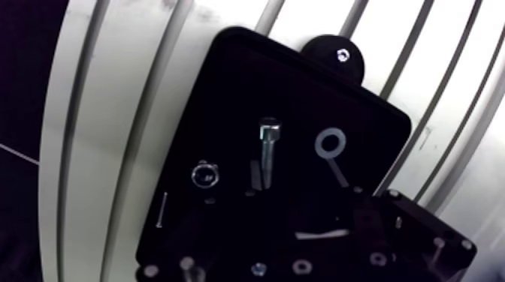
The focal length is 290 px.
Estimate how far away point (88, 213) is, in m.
0.212
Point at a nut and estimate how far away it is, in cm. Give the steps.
Location: (204, 176)
Edges: (192, 171), (219, 179)
Size in the image = √((219 - 192)² + (179 - 171)²) = 28 px
Real size ≈ 1.8 cm
Depth = focal length · real size / size in the image = 290 · 1.8 / 28 = 18.6 cm
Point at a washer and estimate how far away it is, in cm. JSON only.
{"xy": [330, 143], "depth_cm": 19.3}
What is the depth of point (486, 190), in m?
0.232
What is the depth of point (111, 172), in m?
0.197
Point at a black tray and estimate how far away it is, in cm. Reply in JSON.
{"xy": [240, 83], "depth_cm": 16.8}
